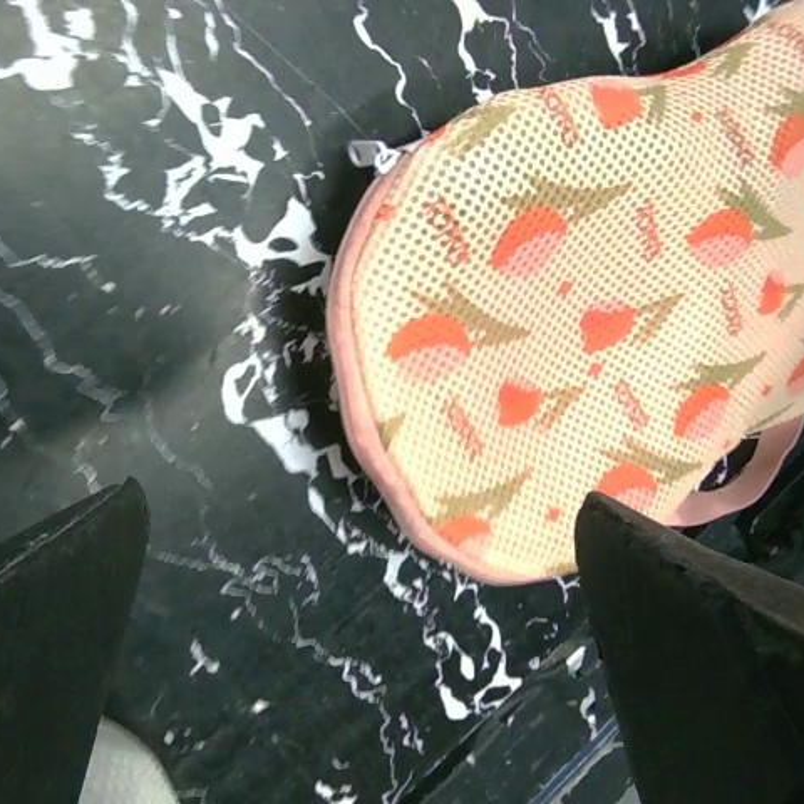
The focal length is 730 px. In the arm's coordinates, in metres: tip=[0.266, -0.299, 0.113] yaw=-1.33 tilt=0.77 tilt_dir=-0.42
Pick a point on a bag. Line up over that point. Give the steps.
Bag: at (622, 263)
Spot straight below the gripper: (201, 390)
Error right in the picture ≈ 0.137 m
Error up in the picture ≈ 0.036 m
Picture right, in the arm's axes = (cos(yaw), sin(yaw)) = (cos(-1.33), sin(-1.33)) = (0.238, -0.971)
Picture up, in the arm's axes = (-sin(yaw), cos(yaw)) = (0.971, 0.238)
Move = error right * picture right + error up * picture up = 0.137 * (0.238, -0.971) + 0.036 * (0.971, 0.238) = (0.068, -0.124) m
New position = tip + move = (0.266, -0.299) + (0.068, -0.124) = (0.334, -0.423) m
Length of the move = sqrt(0.068^2 + (-0.124)^2) = 0.141 m
Lined up before moving (within 0.02 m)? 0.141 >= 0.02, so no
